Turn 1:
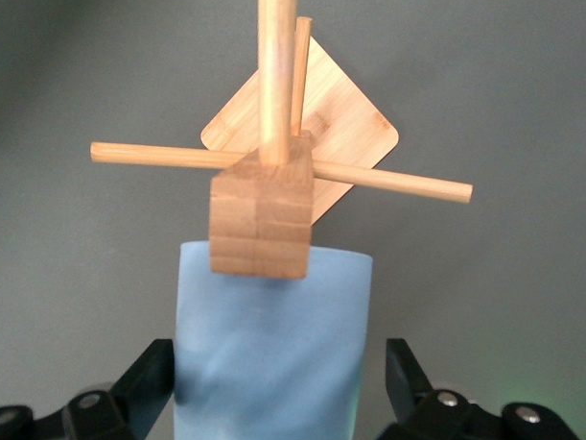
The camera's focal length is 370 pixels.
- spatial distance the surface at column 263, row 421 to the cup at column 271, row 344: 2.7 cm.
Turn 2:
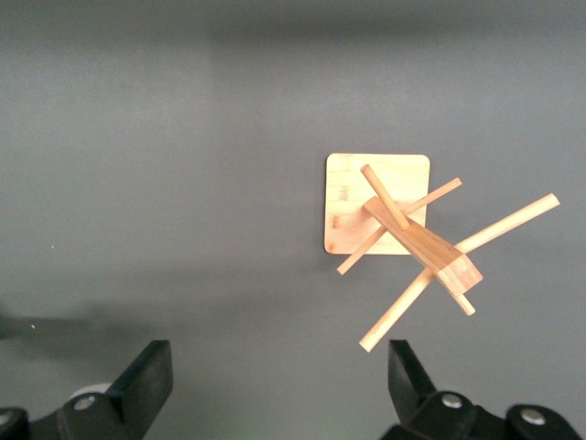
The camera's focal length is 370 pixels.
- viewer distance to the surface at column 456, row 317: 63.3 cm.
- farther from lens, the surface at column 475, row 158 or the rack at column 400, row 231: The surface at column 475, row 158.
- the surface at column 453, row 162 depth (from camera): 58.6 cm.
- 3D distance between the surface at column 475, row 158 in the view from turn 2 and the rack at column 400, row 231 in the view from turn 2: 29.1 cm.
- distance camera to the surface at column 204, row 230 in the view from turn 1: 45.3 cm.
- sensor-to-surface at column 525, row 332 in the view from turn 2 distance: 63.7 cm.
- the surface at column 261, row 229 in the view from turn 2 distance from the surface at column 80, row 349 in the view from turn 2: 39.0 cm.
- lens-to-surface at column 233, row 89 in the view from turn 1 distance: 40.8 cm.
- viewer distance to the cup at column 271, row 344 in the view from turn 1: 12.4 cm.
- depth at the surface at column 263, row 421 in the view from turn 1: 12.5 cm.
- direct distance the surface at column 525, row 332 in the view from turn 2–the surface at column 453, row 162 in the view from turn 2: 32.8 cm.
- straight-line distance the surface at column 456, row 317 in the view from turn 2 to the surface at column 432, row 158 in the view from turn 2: 27.7 cm.
